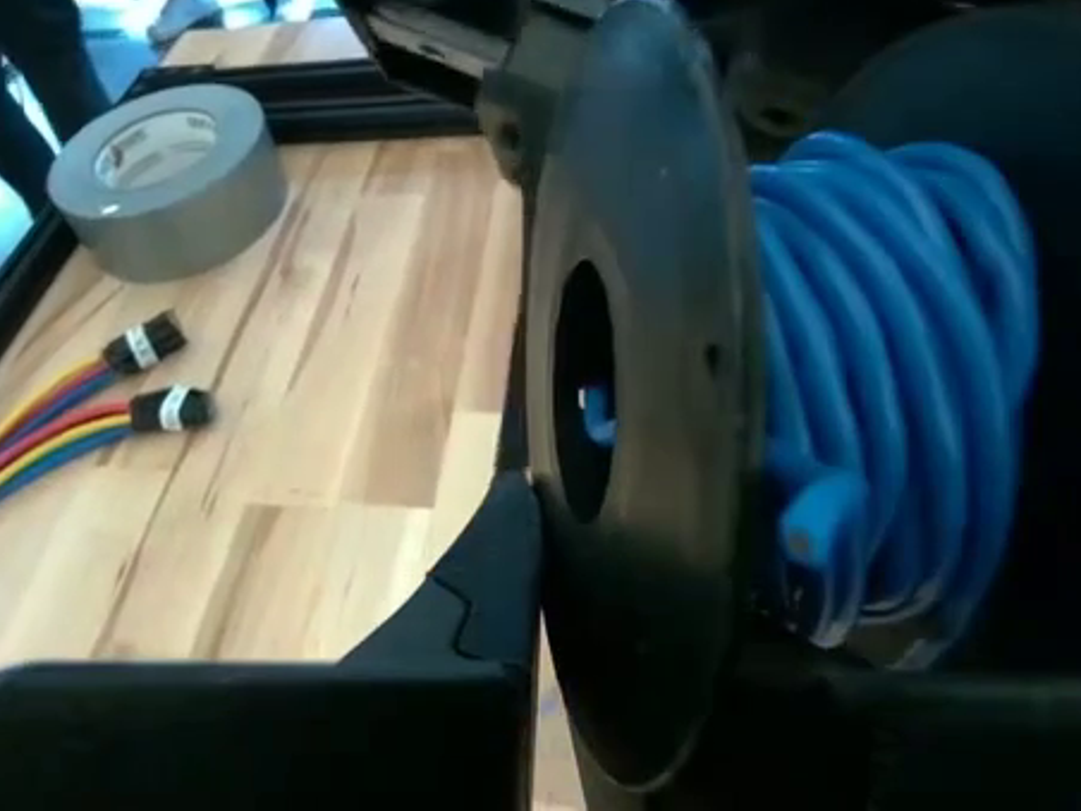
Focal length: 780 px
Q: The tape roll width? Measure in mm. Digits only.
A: 126
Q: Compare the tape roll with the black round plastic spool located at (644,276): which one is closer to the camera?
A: black round plastic spool
